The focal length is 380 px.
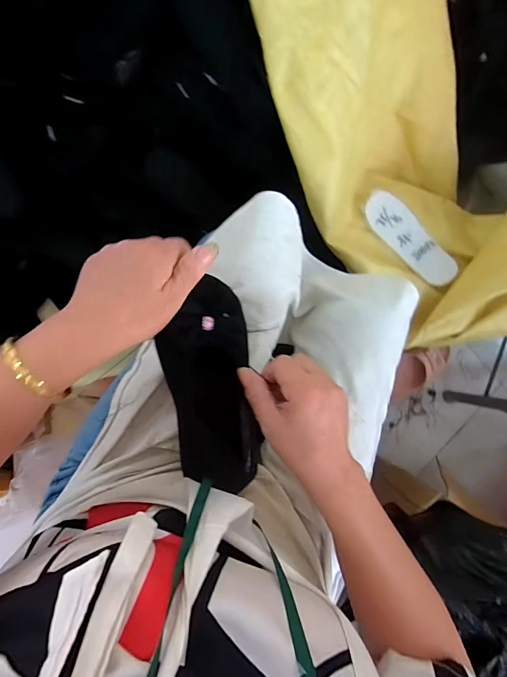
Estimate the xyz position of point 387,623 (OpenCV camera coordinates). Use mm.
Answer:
(114, 242, 325)

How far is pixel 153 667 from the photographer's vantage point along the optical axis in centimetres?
18.2

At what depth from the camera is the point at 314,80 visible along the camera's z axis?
1.768 ft

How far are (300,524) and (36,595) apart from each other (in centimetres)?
29.2

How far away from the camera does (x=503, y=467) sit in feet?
3.471

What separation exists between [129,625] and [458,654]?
0.958 ft

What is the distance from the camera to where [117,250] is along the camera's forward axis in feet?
0.999

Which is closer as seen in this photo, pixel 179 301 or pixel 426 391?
pixel 179 301

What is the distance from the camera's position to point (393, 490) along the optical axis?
27.55 inches

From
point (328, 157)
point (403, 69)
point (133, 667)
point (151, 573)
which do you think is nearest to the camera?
point (133, 667)

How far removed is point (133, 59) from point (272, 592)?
2.355 feet

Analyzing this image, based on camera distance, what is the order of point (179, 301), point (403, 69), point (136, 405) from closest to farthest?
point (179, 301) → point (136, 405) → point (403, 69)

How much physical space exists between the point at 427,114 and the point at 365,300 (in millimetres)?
479

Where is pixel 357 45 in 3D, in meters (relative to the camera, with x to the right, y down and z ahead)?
(0.158, -0.445, 0.583)

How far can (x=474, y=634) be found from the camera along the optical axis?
1.749ft

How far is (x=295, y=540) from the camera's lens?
40.6 cm

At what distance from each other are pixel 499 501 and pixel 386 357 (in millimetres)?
912

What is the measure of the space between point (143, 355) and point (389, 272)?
405 mm

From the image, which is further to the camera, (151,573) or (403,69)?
(403,69)

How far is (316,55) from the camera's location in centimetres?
53.4

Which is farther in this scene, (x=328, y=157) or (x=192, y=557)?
(x=328, y=157)

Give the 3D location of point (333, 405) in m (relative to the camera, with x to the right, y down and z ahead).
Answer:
(0.069, 0.058, 0.331)

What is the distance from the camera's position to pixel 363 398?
45.0cm
